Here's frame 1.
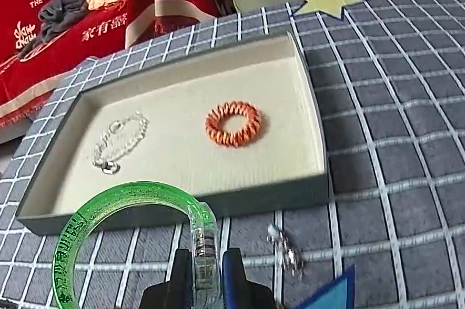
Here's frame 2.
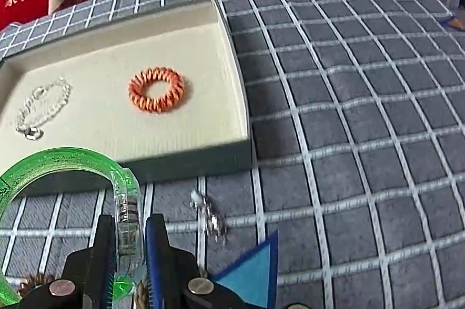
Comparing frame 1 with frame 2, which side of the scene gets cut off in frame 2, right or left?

left

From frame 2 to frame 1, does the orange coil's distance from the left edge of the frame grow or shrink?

grow

